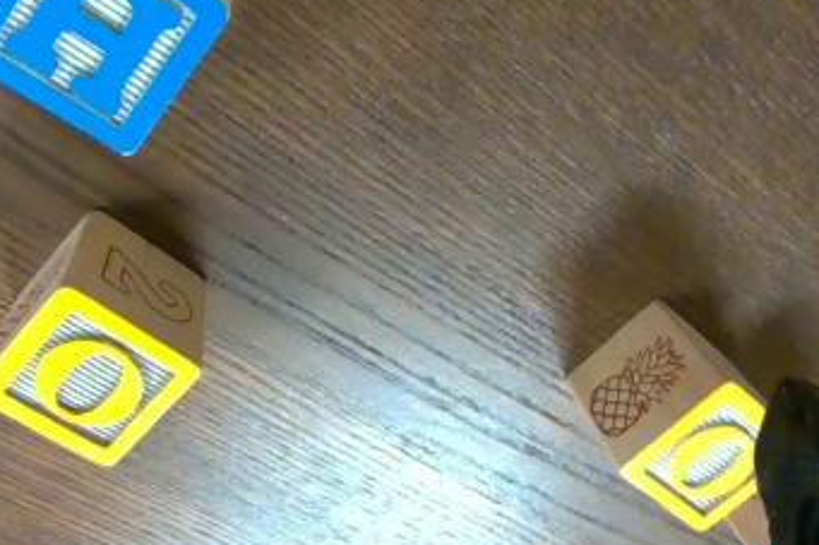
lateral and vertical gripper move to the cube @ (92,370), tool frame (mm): 41 to the left; 22 down
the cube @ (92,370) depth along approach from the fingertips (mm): 38
